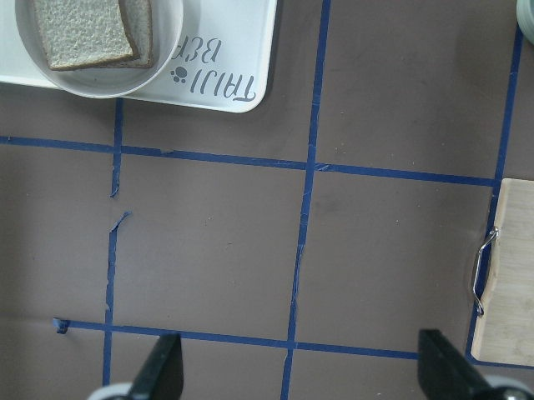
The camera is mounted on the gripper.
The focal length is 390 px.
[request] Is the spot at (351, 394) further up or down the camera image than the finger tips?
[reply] down
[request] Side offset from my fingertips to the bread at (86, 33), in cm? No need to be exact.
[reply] left 22 cm
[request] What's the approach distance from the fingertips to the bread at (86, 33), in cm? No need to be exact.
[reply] 30 cm
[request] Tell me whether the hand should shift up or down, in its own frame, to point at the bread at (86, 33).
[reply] up
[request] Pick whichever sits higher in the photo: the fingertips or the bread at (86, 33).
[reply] the bread at (86, 33)
